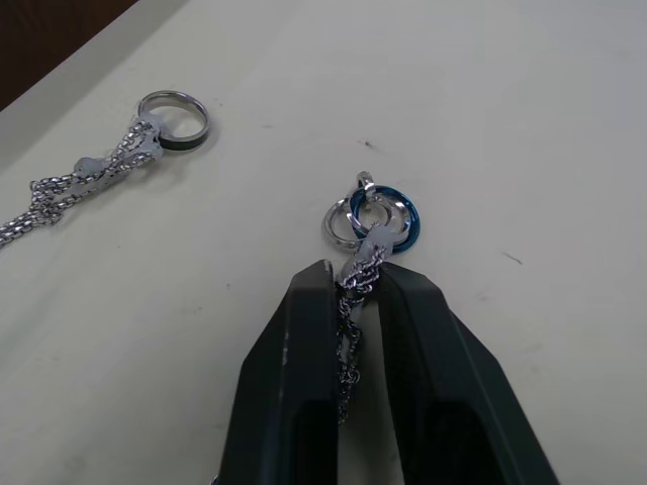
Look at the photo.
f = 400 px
<question>Please identify which of the spot at pixel [542, 361] and the spot at pixel [109, 107] is nearest the camera.
(A) the spot at pixel [109, 107]
(B) the spot at pixel [542, 361]</question>
<answer>B</answer>
<question>Work out how far the spot at pixel [60, 298] is from the spot at pixel [357, 384].
(A) 6in
(B) 3in
(C) 14in
(D) 1in</question>
<answer>B</answer>
<question>I'm trying to tell which is farther from the camera, the spot at pixel [60, 298] or the spot at pixel [119, 20].
(A) the spot at pixel [119, 20]
(B) the spot at pixel [60, 298]</question>
<answer>A</answer>
<question>The spot at pixel [155, 61] or the spot at pixel [63, 397]: which one is nearer the camera?
(A) the spot at pixel [155, 61]
(B) the spot at pixel [63, 397]</question>
<answer>B</answer>
<question>Can you estimate how far the spot at pixel [109, 107] is from the spot at pixel [542, 361]?
(A) 6in
(B) 10in
(C) 29in
(D) 17in</question>
<answer>A</answer>
